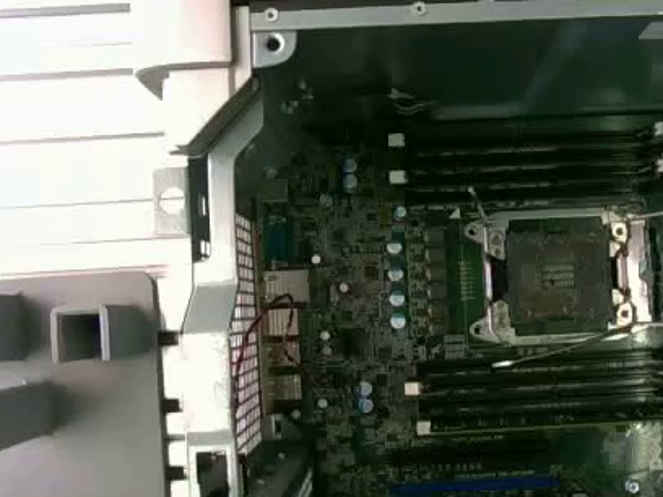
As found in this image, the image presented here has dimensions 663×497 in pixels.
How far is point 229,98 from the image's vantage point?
0.225m

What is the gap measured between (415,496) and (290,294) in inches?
5.18

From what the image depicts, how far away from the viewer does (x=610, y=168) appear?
1.155 ft

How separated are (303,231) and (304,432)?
0.113m

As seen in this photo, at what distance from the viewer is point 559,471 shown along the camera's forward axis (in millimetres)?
343

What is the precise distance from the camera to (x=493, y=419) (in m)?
0.347

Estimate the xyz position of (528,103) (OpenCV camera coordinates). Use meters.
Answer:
(0.108, -0.079, 0.347)

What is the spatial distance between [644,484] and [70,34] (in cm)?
42.8

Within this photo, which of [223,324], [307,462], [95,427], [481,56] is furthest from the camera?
[95,427]

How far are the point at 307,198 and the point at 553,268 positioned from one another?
0.470 ft

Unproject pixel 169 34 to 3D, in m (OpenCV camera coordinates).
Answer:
(-0.053, -0.071, 0.226)

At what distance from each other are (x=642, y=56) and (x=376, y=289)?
0.177 metres

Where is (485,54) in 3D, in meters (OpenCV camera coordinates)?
(0.062, -0.078, 0.259)

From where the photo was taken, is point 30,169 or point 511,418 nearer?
point 511,418

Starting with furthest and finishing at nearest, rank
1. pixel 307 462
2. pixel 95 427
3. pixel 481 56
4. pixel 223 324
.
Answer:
pixel 95 427 > pixel 307 462 > pixel 481 56 > pixel 223 324

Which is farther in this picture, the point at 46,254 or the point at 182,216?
the point at 46,254

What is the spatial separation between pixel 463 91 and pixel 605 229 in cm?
11.3

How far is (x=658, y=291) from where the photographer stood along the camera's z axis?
346mm

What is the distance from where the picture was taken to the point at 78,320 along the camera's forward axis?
0.365m

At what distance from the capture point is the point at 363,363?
14.09 inches

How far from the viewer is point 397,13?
22.0 centimetres

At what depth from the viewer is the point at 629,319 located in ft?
1.118

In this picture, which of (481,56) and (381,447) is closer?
(481,56)
